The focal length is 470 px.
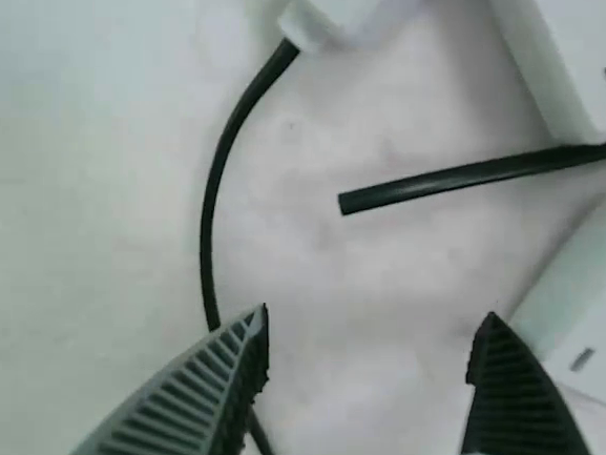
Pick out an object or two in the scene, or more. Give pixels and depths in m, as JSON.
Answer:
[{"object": "socket", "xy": [590, 319], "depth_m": 0.110}]

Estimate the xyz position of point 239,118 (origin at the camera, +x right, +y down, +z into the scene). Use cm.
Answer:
(-1.6, -2.8, 12.1)

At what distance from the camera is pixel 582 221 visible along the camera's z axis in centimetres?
12.0

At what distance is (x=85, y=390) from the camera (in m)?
0.149

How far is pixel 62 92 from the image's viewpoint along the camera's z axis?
0.129m

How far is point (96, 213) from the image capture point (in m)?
0.135

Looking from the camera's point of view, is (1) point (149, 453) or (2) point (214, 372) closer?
(1) point (149, 453)

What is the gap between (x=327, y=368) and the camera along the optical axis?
13.7 cm

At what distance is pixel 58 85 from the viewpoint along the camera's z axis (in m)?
0.128

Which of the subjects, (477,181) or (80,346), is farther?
(80,346)

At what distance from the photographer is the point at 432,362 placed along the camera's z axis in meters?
0.133

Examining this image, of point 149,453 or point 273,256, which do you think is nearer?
point 149,453

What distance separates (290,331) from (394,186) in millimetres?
53

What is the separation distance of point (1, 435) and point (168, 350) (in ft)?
0.232

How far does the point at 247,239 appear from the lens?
13.1 cm

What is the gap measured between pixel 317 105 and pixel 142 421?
0.082 metres

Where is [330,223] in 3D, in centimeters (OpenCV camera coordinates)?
(0.7, -0.1, 12.8)

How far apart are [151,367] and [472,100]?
11.7cm
